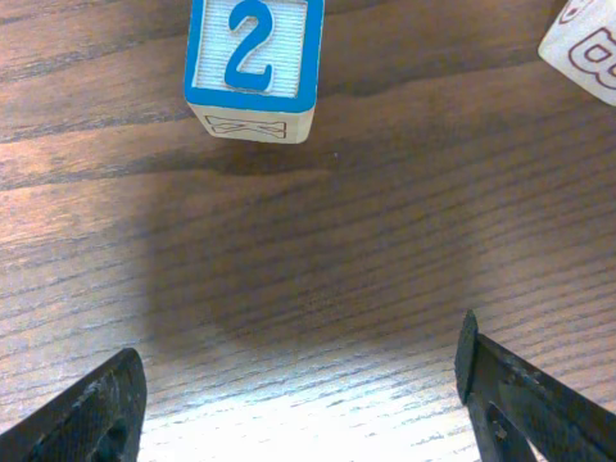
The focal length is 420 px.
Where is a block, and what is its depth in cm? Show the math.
Position in the image: (253, 49)
Edges: (187, 62), (317, 73)
Size in the image = sqrt((317 - 187)^2 + (73 - 62)^2) = 130 px
Physical size ≈ 2.9 cm
Depth = focal length * physical size / size in the image = 420 * 2.9 / 130 = 9.4 cm
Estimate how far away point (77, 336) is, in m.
0.120
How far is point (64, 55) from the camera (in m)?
0.122
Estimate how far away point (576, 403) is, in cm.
6.6
